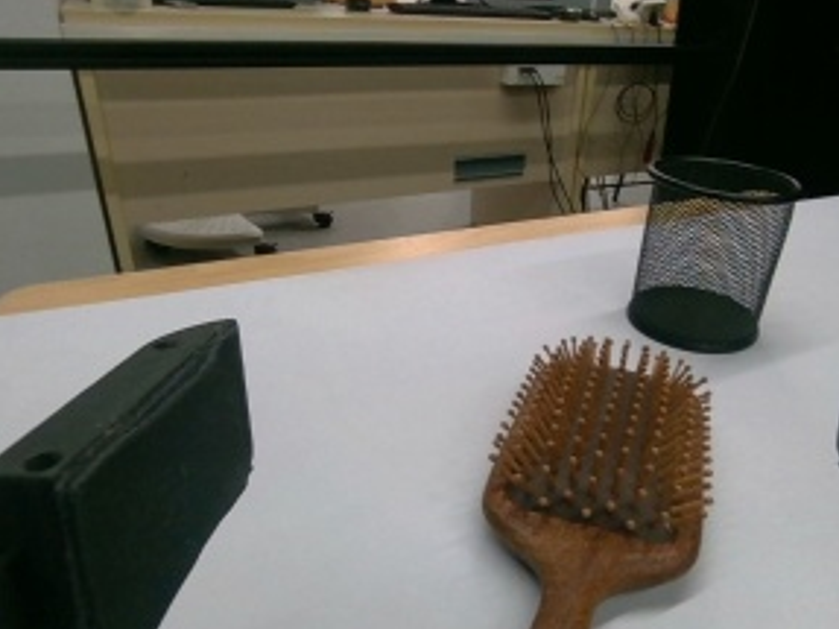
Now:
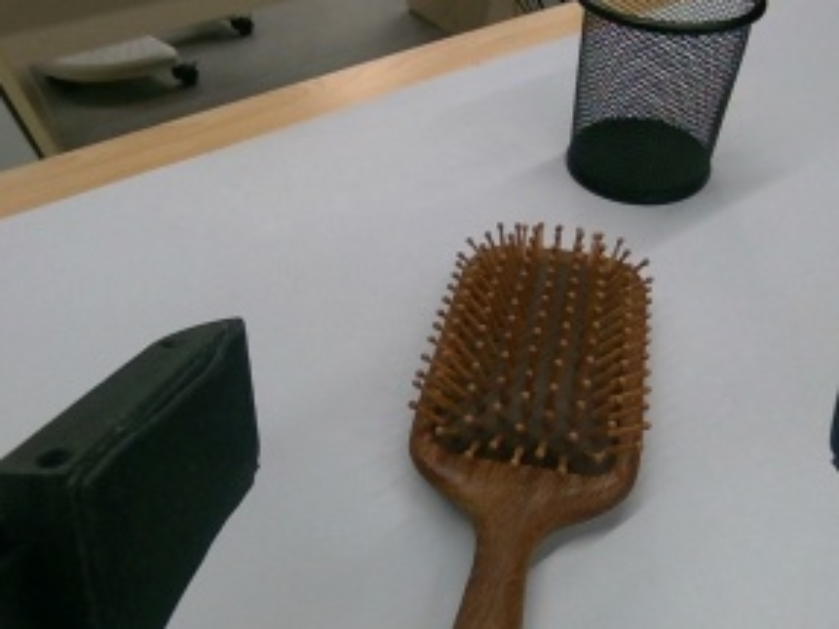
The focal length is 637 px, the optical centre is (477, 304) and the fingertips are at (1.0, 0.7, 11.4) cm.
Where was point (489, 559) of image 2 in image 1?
[557, 598]
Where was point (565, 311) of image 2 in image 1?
[633, 406]
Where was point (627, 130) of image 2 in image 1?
[682, 293]
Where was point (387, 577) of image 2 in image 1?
[450, 618]
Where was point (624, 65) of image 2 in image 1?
[684, 232]
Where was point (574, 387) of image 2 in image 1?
[640, 467]
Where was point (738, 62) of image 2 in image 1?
[783, 237]
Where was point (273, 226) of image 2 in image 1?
[361, 329]
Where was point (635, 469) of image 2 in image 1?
[697, 546]
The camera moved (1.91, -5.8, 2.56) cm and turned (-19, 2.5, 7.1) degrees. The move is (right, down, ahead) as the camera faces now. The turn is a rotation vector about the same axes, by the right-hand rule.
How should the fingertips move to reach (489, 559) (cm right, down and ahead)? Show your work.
Same point in image 1: (557, 598)
Lens distortion: small
Corrected for the turn = (557, 598) rotated by (19, -2.5, -7.1) degrees = (543, 359)
Shift in y = 359 - 559 = -200 px
Pixels from centre = 359 - 304 = 55 px
Depth = (focal length * move down - pixels from centre * move ahead) / shift = (637 * (-5.8) - 55 * 2.56) / (-200) = (-3694.6 - 140.8) / (-200) = -3835.4 / (-200) = 19.2 cm
Right of the camera = (x - centre x) * depth / focal length = (489 - 477) * 19.2 / 637 = 0.4 cm
Down from the camera = (y - centre y) * depth / focal length = (559 - 304) * 19.2 / 637 = 7.7 cm
Offset = (right, down, depth) - fingertips = (0.4, 7.7, 19.2) - (1.0, 0.7, 11.4) = (-0.6, 7.0, 7.8) cm
Would the fingertips close on that exact spot? no
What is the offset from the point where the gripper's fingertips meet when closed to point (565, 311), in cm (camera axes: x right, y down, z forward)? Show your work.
Same point in image 1: (633, 406)
Lens distortion: small
Corrected for the turn = (633, 406) rotated by (19, -2.5, -7.1) degrees = (603, 175)
Shift in y = 175 - 311 = -136 px
Pixels from centre = 175 - 304 = -129 px
Depth = (focal length * move down - pixels from centre * move ahead) / shift = (637 * (-5.8) - (-129) * 2.56) / (-136) = (-3694.6 - (-330.24)) / (-136) = -3364.36 / (-136) = 24.7 cm
Right of the camera = (x - centre x) * depth / focal length = (565 - 477) * 24.7 / 637 = 3.4 cm
Down from the camera = (y - centre y) * depth / focal length = (311 - 304) * 24.7 / 637 = 0.3 cm
Offset = (right, down, depth) - fingertips = (3.4, 0.3, 24.7) - (1.0, 0.7, 11.4) = (2.4, -0.4, 13.3) cm
Would the fingertips close on that exact spot? no
